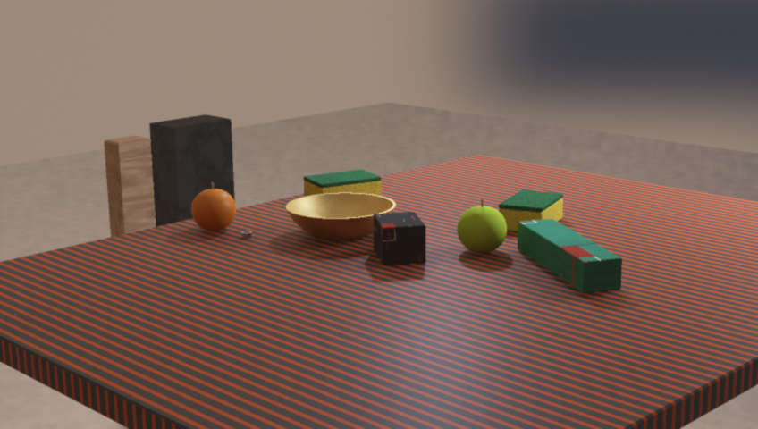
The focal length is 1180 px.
**Would you say the spot at pixel x=375, y=398 or the sponge at x=531, y=207 is farther from the camera?**
The sponge at x=531, y=207

**Would you say the bowl at x=339, y=210 or the box at x=569, y=256 is farther from the camera?**
The bowl

**Would you say the spot at pixel x=378, y=247 or the spot at pixel x=76, y=415 is farther from the camera?**
The spot at pixel x=76, y=415

**Would you say the spot at pixel x=481, y=230 or the spot at pixel x=324, y=364 is farther from the camera?**
The spot at pixel x=481, y=230

